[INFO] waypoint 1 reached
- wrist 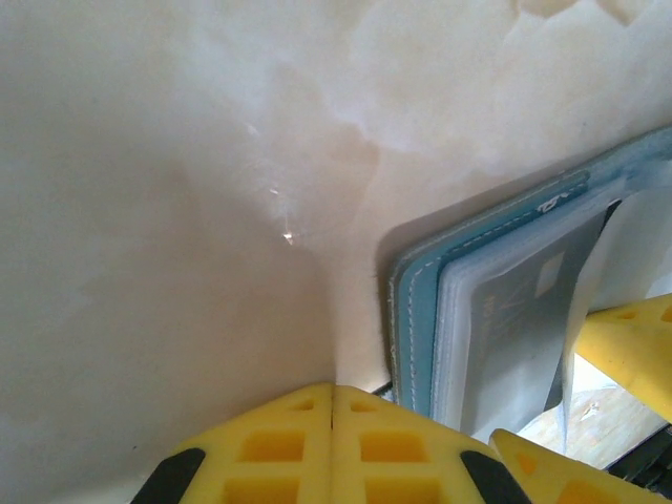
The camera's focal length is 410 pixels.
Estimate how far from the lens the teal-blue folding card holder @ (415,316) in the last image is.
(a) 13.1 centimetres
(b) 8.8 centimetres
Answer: b
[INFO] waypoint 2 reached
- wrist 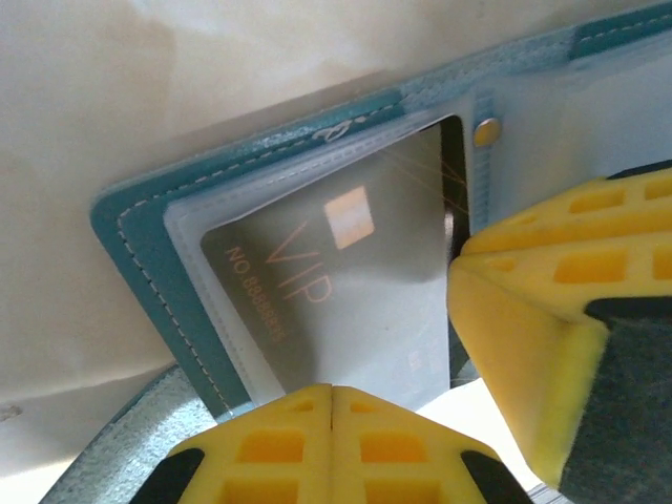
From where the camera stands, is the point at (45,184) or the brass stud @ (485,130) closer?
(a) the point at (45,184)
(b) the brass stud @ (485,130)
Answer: a
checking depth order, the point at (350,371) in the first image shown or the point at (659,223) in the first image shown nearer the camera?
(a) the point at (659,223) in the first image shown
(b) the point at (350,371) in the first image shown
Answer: b
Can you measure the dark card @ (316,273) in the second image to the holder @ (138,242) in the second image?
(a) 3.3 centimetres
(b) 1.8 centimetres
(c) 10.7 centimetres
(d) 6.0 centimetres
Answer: a
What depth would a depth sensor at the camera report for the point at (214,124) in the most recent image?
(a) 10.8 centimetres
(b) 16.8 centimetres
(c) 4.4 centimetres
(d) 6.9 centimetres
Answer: d
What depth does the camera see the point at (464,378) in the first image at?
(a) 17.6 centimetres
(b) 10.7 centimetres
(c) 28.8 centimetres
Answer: b
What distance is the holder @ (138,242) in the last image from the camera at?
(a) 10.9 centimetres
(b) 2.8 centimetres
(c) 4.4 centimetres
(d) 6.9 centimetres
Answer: d
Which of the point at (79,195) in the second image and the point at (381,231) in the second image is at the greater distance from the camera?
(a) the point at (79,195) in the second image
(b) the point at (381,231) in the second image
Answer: b
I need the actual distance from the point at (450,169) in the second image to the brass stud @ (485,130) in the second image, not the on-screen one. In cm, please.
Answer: 1.1 centimetres
